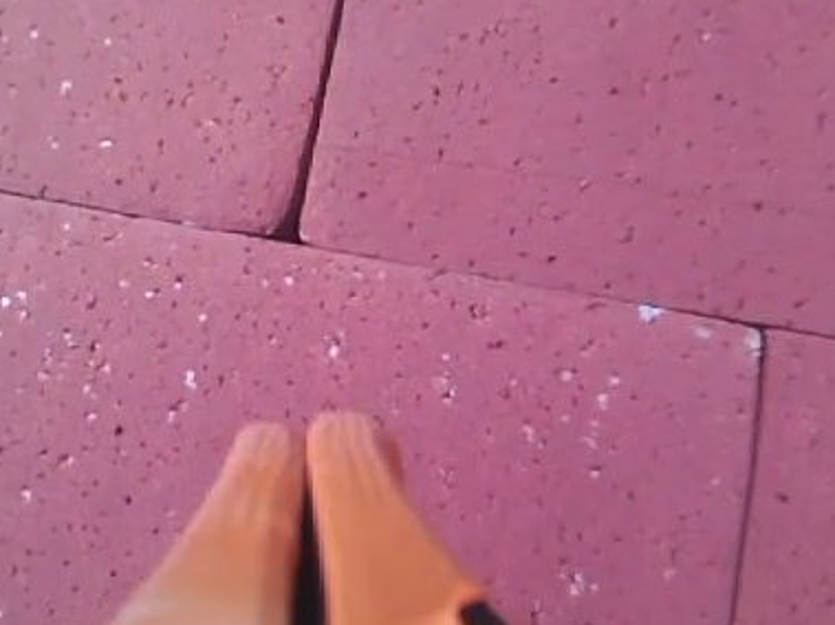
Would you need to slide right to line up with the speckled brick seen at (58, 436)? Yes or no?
no
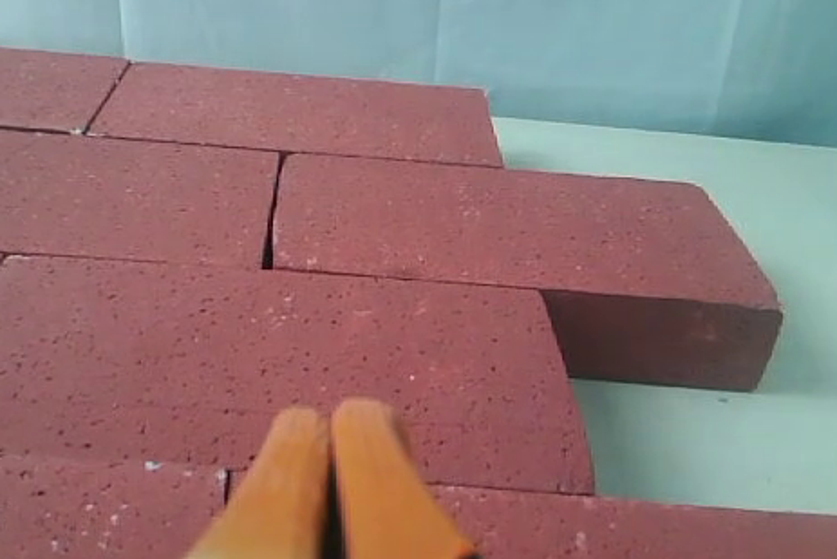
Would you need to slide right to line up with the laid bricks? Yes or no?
no
